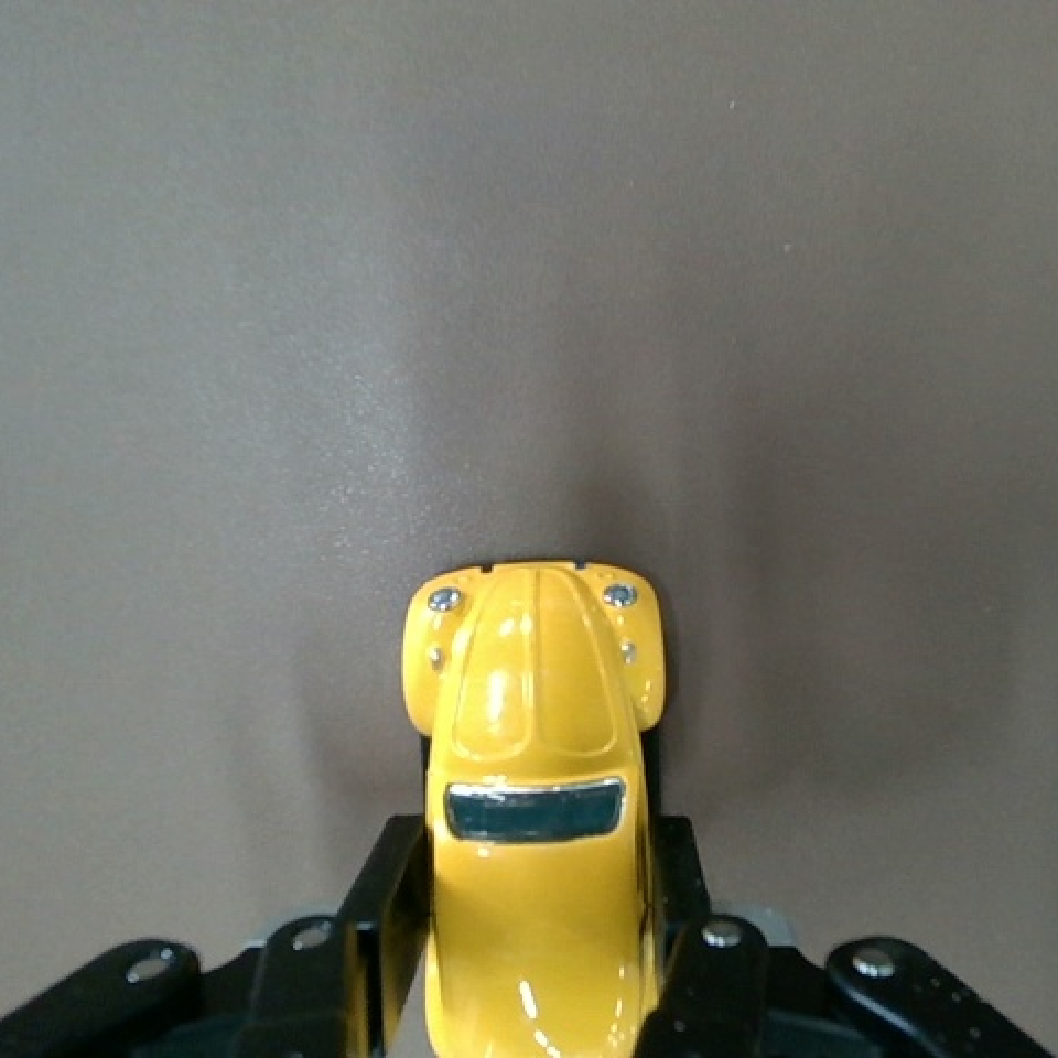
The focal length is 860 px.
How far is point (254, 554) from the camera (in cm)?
16.5
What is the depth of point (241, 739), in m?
0.168
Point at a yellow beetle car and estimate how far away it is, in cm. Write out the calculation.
Position in the image: (532, 660)
Edge pixels: (426, 810), (646, 810)
Size in pixels = 646 - 426 = 220 px
Actual size ≈ 3.7 cm
Depth = focal length * actual size / size in pixels = 860 * 3.7 / 220 = 14.5 cm
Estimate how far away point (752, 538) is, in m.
0.167
